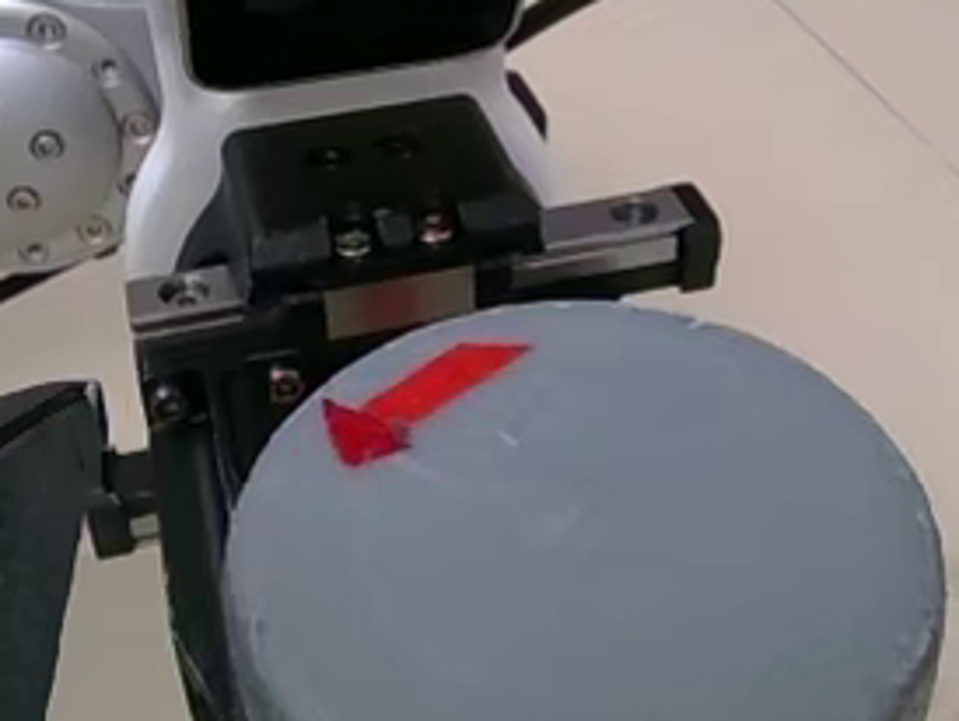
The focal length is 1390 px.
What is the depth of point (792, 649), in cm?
8.7
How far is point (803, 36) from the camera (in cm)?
57.4
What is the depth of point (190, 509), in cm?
16.3
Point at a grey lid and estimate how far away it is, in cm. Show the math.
Pixel: (589, 656)
Edge pixels: (229, 614), (939, 614)
Size in the image = 939 - 229 = 710 px
Physical size ~ 4.6 cm
Depth = focal length * physical size / size in the image = 1390 * 4.6 / 710 = 9.0 cm
